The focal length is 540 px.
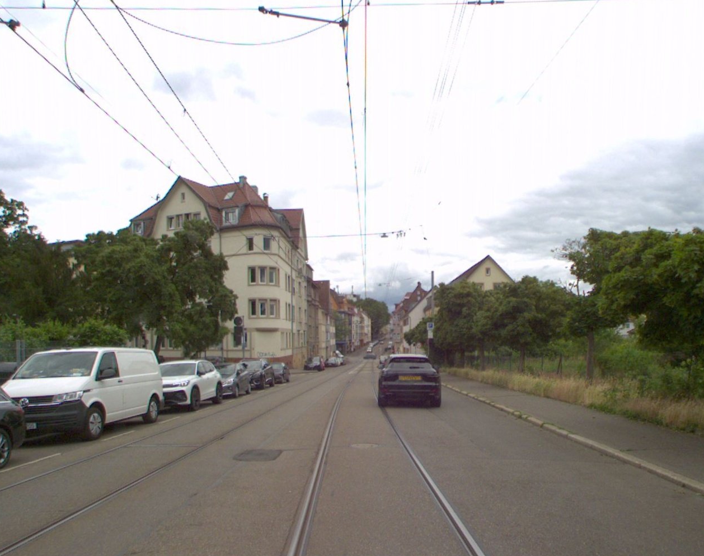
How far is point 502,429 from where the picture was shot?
11461mm

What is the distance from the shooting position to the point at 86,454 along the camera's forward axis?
889 cm

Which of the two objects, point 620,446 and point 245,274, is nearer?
point 620,446

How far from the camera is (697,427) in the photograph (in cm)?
1000

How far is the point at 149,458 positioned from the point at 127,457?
0.36 meters

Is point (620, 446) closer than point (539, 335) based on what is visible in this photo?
Yes

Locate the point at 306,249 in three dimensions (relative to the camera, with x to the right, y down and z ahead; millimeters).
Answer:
(-6197, -3617, 79561)

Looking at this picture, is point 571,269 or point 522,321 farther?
point 522,321

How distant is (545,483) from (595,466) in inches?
65.8

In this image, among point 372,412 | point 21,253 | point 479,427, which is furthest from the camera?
point 21,253

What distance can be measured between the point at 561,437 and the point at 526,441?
1.28 m

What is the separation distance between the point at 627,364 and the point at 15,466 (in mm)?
14944

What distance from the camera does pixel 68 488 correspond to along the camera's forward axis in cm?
644

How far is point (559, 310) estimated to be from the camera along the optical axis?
2358 cm

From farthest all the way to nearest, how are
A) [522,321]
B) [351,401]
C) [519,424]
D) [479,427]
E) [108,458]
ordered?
[522,321] → [351,401] → [519,424] → [479,427] → [108,458]

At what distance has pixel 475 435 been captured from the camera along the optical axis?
34.3 ft

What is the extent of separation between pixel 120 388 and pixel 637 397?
12.5 meters

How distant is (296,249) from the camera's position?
70.4 metres

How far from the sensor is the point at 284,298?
6054 centimetres

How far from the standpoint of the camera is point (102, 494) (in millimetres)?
6131

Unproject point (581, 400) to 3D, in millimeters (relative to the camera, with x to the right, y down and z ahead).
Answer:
(7154, 3746, 16128)

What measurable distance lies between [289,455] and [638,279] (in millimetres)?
7656

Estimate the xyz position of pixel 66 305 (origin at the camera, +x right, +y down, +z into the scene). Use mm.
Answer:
(-18693, 1979, 36929)
